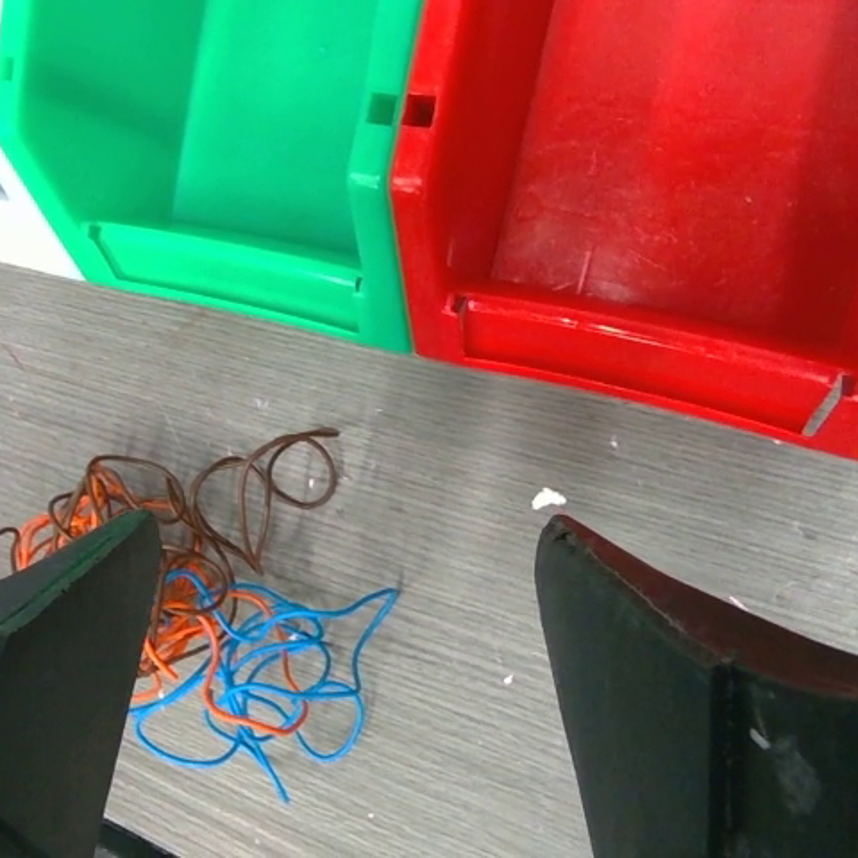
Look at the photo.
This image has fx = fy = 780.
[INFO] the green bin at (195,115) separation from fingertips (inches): 7.6
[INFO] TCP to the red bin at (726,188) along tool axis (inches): 4.3
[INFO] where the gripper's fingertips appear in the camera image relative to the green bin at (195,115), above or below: below
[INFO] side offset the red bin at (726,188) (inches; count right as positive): 4.2
